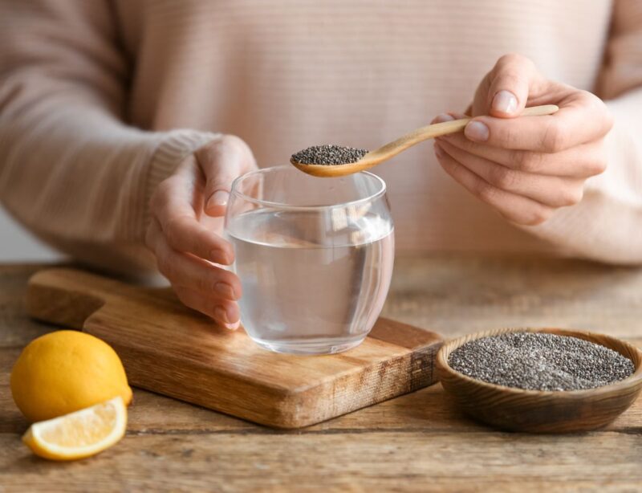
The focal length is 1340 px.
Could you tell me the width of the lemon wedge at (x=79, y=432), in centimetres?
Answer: Something like 2.3 centimetres.
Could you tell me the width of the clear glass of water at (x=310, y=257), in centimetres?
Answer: Something like 8.7 centimetres.
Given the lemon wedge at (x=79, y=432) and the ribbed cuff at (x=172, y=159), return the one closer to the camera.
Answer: That's the lemon wedge.
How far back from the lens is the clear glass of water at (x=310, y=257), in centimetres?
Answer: Around 71.0 centimetres.
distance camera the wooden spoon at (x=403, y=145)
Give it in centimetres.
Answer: The wooden spoon at (x=403, y=145) sits about 74.8 centimetres away.
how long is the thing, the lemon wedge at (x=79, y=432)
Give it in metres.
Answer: It's about 0.052 metres long.
